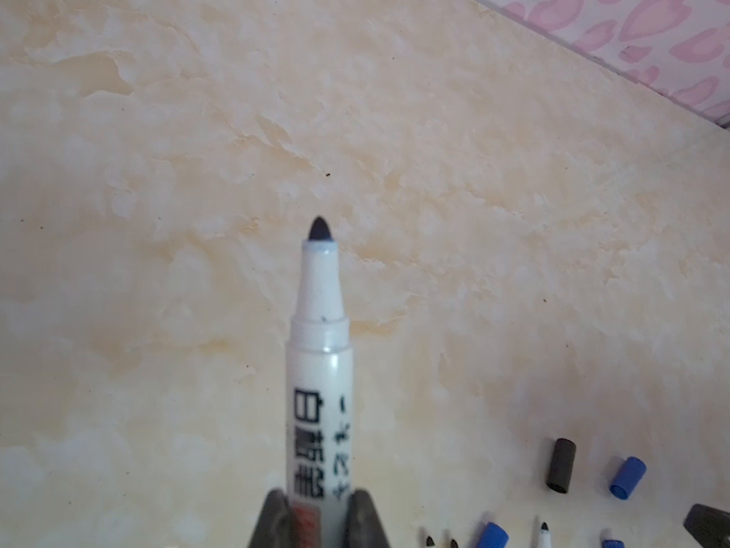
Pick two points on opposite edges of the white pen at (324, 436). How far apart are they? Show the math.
Actual size ~ 1.2 cm
Opposite edges: (287, 436), (349, 436)
Size in pixels = 349 - 287 = 62 px
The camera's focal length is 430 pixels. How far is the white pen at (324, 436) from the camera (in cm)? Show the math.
Distance from the camera = focal length * actual size / size in pixels = 430 * 1.2 / 62 = 8.3 cm
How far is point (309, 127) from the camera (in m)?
0.321
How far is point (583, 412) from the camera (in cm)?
35.4
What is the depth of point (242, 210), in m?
0.278
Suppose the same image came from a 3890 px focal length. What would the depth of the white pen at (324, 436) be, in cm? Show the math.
Distance from the camera = focal length * actual size / size in pixels = 3890 * 1.2 / 62 = 75.3 cm
